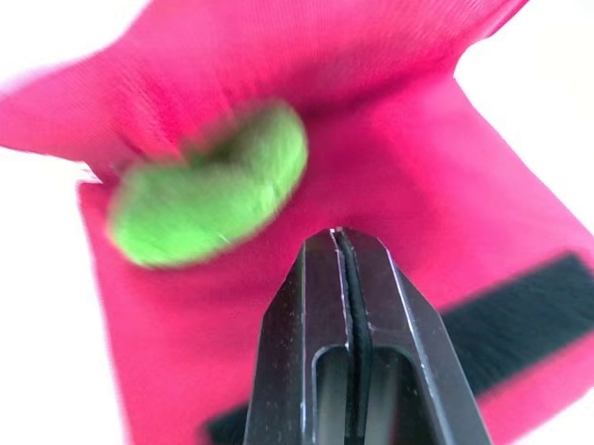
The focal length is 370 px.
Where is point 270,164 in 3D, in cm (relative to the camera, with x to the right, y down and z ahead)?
(-0.8, -1.6, 10.4)

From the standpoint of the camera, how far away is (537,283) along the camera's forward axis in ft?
0.322

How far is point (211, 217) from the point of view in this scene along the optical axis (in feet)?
0.335

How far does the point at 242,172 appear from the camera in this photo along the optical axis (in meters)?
0.103

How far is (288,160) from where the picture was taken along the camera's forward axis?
4.18 inches

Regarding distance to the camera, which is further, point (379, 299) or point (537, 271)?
point (537, 271)

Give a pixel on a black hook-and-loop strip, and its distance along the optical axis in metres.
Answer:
[522, 300], 0.096 metres

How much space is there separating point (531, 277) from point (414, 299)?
55mm

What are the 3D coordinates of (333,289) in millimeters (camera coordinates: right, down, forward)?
(6, 12, 66)

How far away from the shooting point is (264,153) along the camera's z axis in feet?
0.341

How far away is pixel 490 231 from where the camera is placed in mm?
106

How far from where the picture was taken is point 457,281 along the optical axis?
0.098 metres

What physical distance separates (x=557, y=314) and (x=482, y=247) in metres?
0.025

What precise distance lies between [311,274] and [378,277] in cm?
1.2

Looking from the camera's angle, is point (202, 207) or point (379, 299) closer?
point (379, 299)

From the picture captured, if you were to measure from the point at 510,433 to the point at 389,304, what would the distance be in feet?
0.177

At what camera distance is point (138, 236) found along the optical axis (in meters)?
0.104

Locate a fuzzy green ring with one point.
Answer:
[212, 198]
